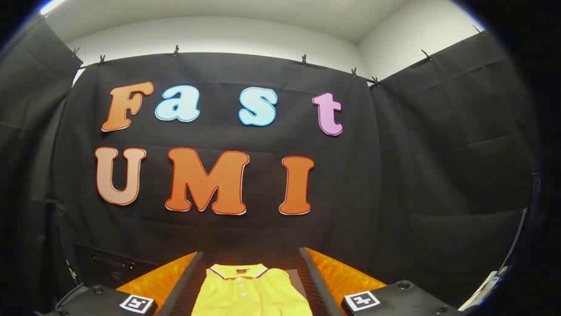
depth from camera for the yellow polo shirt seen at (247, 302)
Somewhere near 32.0 cm.

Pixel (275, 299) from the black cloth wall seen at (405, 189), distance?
~97.8 cm

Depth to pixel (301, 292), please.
Around 39.8 cm.

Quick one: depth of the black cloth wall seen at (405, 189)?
97.5 cm or so.

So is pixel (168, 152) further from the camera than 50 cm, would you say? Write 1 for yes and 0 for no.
1

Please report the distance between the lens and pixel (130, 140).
Estimated at 77.0 cm.

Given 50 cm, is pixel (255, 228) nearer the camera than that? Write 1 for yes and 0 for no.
0

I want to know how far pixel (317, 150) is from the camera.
Looks like 102.5 cm.

